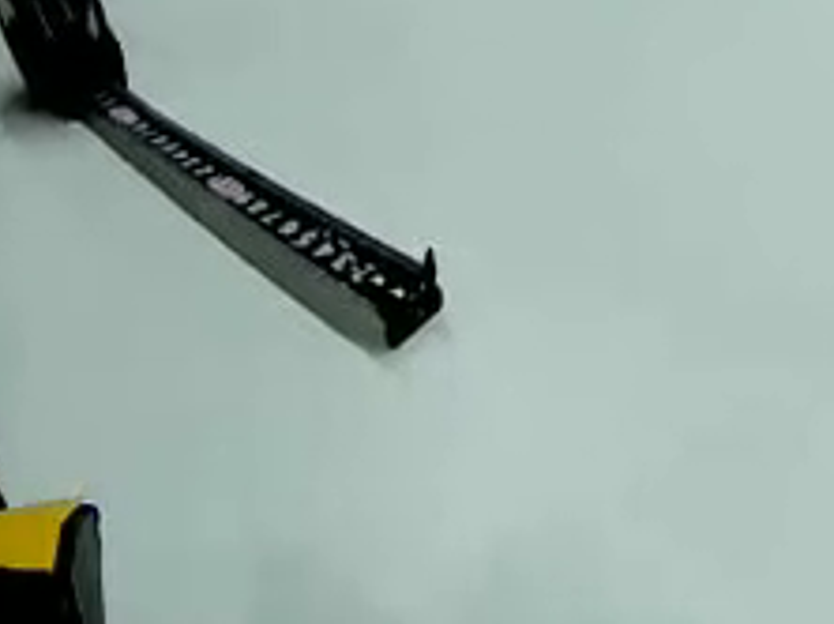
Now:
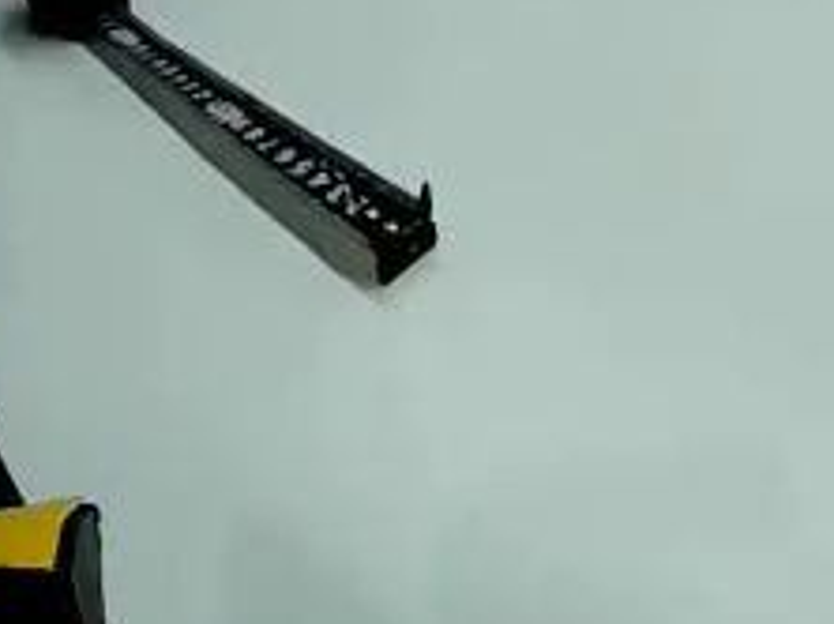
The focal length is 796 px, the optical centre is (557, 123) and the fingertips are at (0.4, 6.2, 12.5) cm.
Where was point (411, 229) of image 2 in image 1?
[417, 294]
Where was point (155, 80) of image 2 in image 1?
[156, 157]
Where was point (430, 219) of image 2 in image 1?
[435, 284]
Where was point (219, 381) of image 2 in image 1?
[232, 446]
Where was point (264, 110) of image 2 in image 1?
[266, 184]
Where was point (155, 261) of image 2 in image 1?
[164, 332]
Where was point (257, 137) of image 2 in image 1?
[260, 210]
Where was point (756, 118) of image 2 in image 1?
[749, 165]
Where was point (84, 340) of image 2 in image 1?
[95, 409]
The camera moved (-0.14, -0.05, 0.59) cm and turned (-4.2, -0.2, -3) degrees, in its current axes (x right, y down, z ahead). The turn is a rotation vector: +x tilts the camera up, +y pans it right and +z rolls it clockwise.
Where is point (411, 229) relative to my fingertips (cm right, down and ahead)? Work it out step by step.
Match in image 1: (417, 294)
Lens distortion: small
With the camera's turn undone = (417, 294) rotated by (4.2, 0.2, 3) degrees = (414, 226)
Disparity in x = 414 - 411 = 3 px, too small to triangulate
Estimated depth ~ 23.2 cm
Right of the camera = (x - centre x) * depth / focal length = (411 - 557) * 23.2 / 796 = -4.3 cm
Down from the camera = (y - centre y) * depth / focal length = (229 - 123) * 23.2 / 796 = 3.1 cm
From the fingertips = (right, down, depth) - fingertips = (-4.3, 3.1, 23.2) - (0.4, 6.2, 12.5) = (-4.7, -3.1, 10.7) cm
Between the fingers? no
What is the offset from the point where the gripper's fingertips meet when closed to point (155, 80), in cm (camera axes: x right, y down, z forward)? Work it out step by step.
Match in image 1: (156, 157)
Lens distortion: too large to triangulate
Estimated depth ~ 29.7 cm
Right of the camera ~ -16.5 cm
Down from the camera ~ -1.7 cm
From the fingertips = (right, down, depth) - fingertips = (-16.5, -1.7, 29.7) - (0.4, 6.2, 12.5) = (-16.9, -7.9, 17.2) cm
Between the fingers? no
